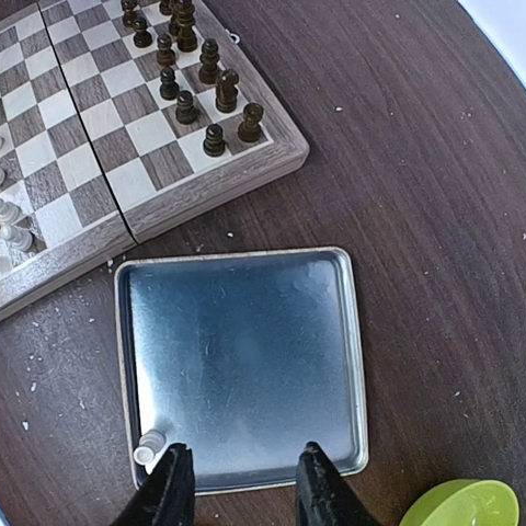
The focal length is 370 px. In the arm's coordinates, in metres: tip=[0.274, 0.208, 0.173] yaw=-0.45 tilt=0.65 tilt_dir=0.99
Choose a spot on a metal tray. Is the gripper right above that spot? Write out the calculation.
Metal tray: pixel (241, 356)
Going straight down, the gripper lands at: (222, 392)
Offset right in the picture ~ 0.014 m
Offset up in the picture ~ 0.026 m
Picture right, in the arm's axes = (cos(yaw), sin(yaw)) = (cos(-0.45), sin(-0.45)) = (0.900, -0.435)
Picture up, in the arm's axes = (-sin(yaw), cos(yaw)) = (0.435, 0.900)
Move = offset right * picture right + offset up * picture up = 0.014 * (0.900, -0.435) + 0.026 * (0.435, 0.900) = (0.024, 0.017) m
Target = tip + move = (0.274, 0.208) + (0.024, 0.017) = (0.298, 0.225) m
Length of the move = sqrt(0.024**2 + 0.017**2) = 0.029 m
Lined up (within 0.02 m)? 0.029 >= 0.02, so no
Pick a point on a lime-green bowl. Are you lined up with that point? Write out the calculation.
Lime-green bowl: pixel (458, 503)
Going straight down, the gripper lands at: (222, 392)
Offset right in the picture ~ 0.194 m
Offset up in the picture ~ -0.116 m
Picture right, in the arm's axes = (cos(yaw), sin(yaw)) = (cos(-0.45), sin(-0.45)) = (0.900, -0.435)
Picture up, in the arm's axes = (-sin(yaw), cos(yaw)) = (0.435, 0.900)
Move = offset right * picture right + offset up * picture up = 0.194 * (0.900, -0.435) + (-0.116) * (0.435, 0.900) = (0.124, -0.189) m
Target = tip + move = (0.274, 0.208) + (0.124, -0.189) = (0.398, 0.019) m
Length of the move = sqrt(0.124**2 + (-0.189)**2) = 0.226 m
Lined up (within 0.02 m)? 0.226 >= 0.02, so no
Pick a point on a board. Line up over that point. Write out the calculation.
Board: pixel (98, 159)
Going straight down, the gripper lands at: (222, 392)
Offset right in the picture ~ -0.090 m
Offset up in the picture ~ 0.163 m
Picture right, in the arm's axes = (cos(yaw), sin(yaw)) = (cos(-0.45), sin(-0.45)) = (0.900, -0.435)
Picture up, in the arm's axes = (-sin(yaw), cos(yaw)) = (0.435, 0.900)
Move = offset right * picture right + offset up * picture up = -0.090 * (0.900, -0.435) + 0.163 * (0.435, 0.900) = (-0.010, 0.186) m
Target = tip + move = (0.274, 0.208) + (-0.010, 0.186) = (0.264, 0.394) m
Length of the move = sqrt((-0.010)**2 + 0.186**2) = 0.186 m
Lined up before moving (within 0.02 m)? 0.186 >= 0.02, so no
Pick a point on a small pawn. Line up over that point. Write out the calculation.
Small pawn: pixel (18, 238)
Going straight down, the gripper lands at: (222, 392)
Offset right in the picture ~ -0.138 m
Offset up in the picture ~ 0.099 m
Picture right, in the arm's axes = (cos(yaw), sin(yaw)) = (cos(-0.45), sin(-0.45)) = (0.900, -0.435)
Picture up, in the arm's axes = (-sin(yaw), cos(yaw)) = (0.435, 0.900)
Move = offset right * picture right + offset up * picture up = -0.138 * (0.900, -0.435) + 0.099 * (0.435, 0.900) = (-0.081, 0.149) m
Target = tip + move = (0.274, 0.208) + (-0.081, 0.149) = (0.193, 0.357) m
Length of the move = sqrt((-0.081)**2 + 0.149**2) = 0.170 m
Lined up before moving (within 0.02 m)? 0.170 >= 0.02, so no
